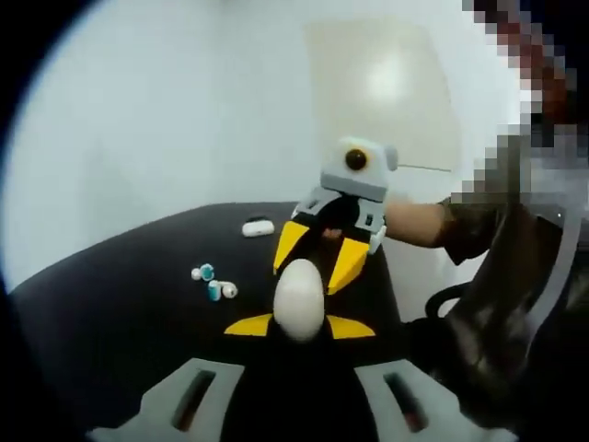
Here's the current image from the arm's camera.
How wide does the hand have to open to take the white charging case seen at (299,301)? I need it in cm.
2.8 centimetres
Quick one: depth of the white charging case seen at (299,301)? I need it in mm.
96 millimetres
